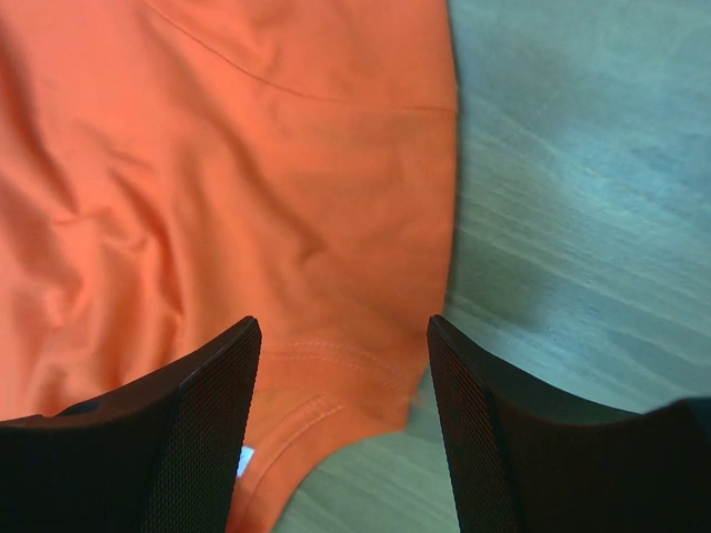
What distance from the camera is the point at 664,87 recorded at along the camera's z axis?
0.430 ft

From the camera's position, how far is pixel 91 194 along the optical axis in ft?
0.694

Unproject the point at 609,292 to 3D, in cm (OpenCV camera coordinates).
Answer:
(8.8, 0.8, 15.3)

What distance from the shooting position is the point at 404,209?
0.545 ft

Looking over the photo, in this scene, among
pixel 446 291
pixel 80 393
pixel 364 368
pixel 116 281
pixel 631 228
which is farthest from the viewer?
pixel 80 393

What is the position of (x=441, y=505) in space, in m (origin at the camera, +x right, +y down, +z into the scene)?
(0.039, 0.109, 0.202)

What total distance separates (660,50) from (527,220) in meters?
0.062

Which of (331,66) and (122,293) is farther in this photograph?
(122,293)

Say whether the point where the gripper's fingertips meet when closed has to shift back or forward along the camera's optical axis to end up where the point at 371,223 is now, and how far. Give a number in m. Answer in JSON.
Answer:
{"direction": "forward", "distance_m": 0.023}

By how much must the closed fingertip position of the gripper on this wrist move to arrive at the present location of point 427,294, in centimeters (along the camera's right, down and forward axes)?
(3.3, -0.9, 2.5)

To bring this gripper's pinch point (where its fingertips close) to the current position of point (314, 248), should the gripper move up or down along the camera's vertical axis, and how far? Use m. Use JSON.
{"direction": "up", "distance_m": 0.028}

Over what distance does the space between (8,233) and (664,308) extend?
1.034 ft

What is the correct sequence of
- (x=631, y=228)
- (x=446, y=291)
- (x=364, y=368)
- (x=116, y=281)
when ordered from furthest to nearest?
(x=116, y=281), (x=364, y=368), (x=446, y=291), (x=631, y=228)

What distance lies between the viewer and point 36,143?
0.214 meters

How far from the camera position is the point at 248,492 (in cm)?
23.8

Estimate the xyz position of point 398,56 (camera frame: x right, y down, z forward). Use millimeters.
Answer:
(14, -74, 152)

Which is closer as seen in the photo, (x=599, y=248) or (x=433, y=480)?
(x=599, y=248)

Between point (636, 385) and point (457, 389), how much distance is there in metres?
0.094

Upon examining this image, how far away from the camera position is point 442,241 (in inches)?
6.51

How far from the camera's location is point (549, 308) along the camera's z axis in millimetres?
161

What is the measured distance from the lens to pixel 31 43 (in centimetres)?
19.9

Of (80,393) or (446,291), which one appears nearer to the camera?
(446,291)

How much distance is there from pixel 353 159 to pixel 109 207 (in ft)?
0.414

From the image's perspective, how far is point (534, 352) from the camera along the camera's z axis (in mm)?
167

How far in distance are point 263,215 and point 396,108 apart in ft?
0.231

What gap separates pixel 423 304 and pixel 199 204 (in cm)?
10.7

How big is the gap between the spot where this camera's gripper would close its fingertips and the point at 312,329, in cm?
4.9
